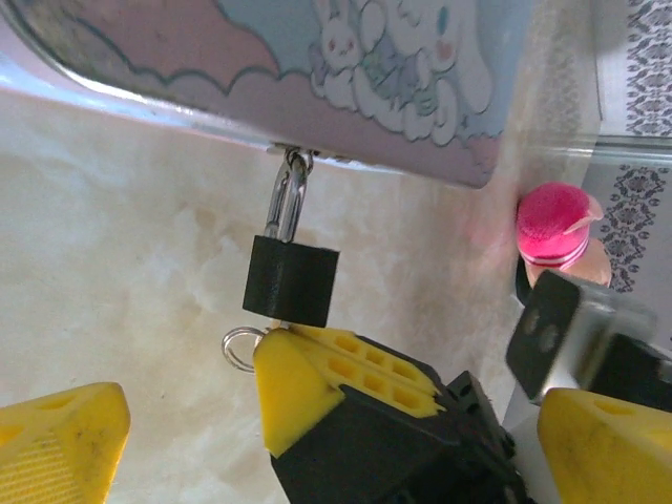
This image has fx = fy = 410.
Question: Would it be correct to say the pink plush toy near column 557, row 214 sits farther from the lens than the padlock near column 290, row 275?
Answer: yes

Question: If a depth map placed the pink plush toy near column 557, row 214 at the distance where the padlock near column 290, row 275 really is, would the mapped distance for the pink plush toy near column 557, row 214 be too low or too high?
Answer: too low

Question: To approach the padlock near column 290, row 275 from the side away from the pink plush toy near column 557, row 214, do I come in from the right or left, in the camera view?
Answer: left

